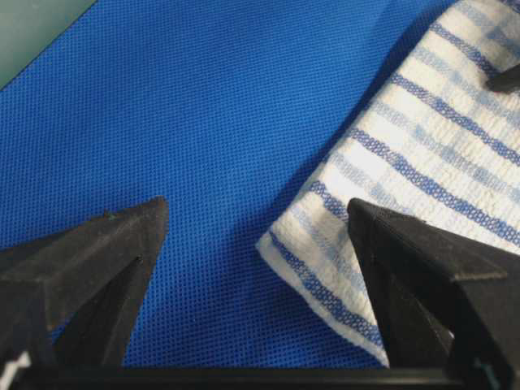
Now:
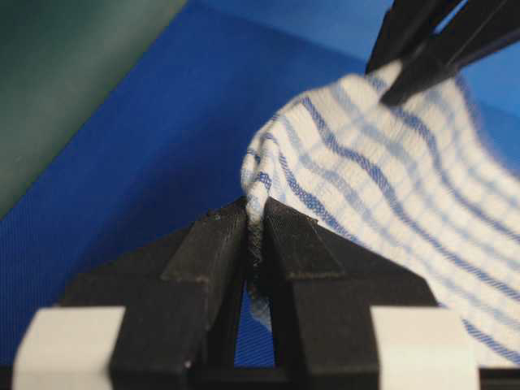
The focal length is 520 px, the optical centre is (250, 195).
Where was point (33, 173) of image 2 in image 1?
[52, 26]
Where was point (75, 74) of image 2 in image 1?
out of view
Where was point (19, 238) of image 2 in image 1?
[26, 109]
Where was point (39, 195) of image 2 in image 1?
[57, 55]
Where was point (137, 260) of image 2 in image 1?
on the gripper
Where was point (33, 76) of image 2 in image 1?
out of view
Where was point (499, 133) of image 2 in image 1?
out of view
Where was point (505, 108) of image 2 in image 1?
out of view
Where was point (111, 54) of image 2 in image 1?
out of view
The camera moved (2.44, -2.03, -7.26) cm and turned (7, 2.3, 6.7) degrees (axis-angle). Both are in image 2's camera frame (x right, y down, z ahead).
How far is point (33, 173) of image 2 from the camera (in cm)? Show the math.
Same point in image 1: (52, 26)
Lens distortion: small
With the camera's turn undone = (52, 26) rotated by (-7, -2.3, -6.7) degrees = (19, 116)
Parallax in y = 116 - 173 = -57 px
Pixels from centre = 116 - 195 = -79 px
Depth = (focal length * move down - pixels from centre * move ahead) / parallax = (520 * (-2.03) - (-79) * (-7.26)) / (-57) = (-1055.6 - 573.54) / (-57) = -1629.14 / (-57) = 28.6 cm
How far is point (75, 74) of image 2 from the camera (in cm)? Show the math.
Same point in image 1: out of view, so can't triangulate
Depth by eye: about 30.1 cm
